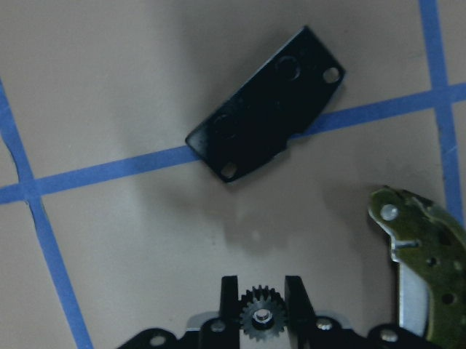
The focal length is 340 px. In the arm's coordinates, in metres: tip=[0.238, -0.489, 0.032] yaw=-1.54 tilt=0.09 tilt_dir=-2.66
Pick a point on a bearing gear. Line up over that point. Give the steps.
Bearing gear: pixel (262, 317)
Going straight down, the gripper lands at: (261, 296)
Gap right in the image ~ 0.000 m
Gap up in the image ~ -0.006 m
Image right, in the arm's axes = (cos(yaw), sin(yaw)) = (cos(-1.54), sin(-1.54)) = (0.031, -1.000)
Image up, in the arm's axes = (-sin(yaw), cos(yaw)) = (1.000, 0.031)
Move = gap right * image right + gap up * image up = 0.000 * (0.031, -1.000) + (-0.006) * (1.000, 0.031) = (-0.006, 0.000) m
Target = tip + move = (0.238, -0.489) + (-0.006, 0.000) = (0.232, -0.489) m
Length of the move = sqrt((-0.006)**2 + 0.000**2) = 0.006 m
Lined up already (within 0.02 m)? 0.006 < 0.02, so yes
